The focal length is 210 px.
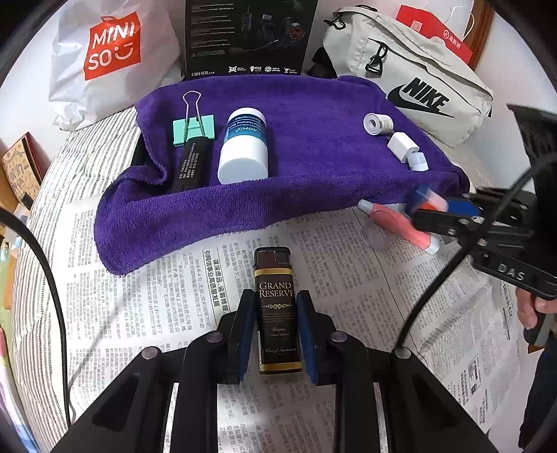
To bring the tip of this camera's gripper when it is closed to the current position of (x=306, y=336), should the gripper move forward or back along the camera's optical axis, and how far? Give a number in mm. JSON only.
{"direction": "back", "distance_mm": 46}

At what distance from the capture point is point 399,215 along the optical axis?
0.519 feet

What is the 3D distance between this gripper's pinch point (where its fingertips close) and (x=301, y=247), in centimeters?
4.1

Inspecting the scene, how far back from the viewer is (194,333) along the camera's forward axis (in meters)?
0.111

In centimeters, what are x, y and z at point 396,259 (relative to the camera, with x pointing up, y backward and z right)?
(-1.4, -15.2, 9.7)

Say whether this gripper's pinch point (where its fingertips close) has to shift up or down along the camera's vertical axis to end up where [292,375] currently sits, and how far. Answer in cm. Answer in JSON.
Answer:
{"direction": "down", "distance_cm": 4.0}

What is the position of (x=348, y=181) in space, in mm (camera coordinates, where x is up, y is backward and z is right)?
(42, -136, 50)

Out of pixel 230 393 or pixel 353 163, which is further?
pixel 353 163

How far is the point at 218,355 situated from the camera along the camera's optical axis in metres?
0.071

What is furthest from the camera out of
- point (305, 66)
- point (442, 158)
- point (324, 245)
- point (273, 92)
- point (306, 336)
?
point (305, 66)

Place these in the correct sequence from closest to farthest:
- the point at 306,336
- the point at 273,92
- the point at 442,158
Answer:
the point at 306,336
the point at 442,158
the point at 273,92

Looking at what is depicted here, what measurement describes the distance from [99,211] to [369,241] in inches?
7.80

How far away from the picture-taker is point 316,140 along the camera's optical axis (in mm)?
205

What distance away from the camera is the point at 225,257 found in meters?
0.138

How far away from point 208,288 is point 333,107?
283mm

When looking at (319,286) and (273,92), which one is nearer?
(319,286)

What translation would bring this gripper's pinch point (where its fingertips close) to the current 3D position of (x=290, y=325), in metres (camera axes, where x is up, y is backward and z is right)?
(-0.010, 0.021, 0.009)

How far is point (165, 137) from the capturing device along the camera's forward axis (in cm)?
16.4

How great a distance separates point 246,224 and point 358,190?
86mm

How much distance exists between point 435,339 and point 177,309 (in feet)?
0.614

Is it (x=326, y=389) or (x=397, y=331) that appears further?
(x=397, y=331)

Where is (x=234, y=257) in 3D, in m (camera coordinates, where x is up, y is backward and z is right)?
(-0.010, -0.139, -0.027)

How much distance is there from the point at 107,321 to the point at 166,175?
11.4 cm

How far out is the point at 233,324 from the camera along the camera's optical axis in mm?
88

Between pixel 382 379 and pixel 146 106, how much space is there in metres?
0.288

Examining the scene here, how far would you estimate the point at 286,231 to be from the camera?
0.153 metres

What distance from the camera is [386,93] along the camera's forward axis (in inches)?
10.49
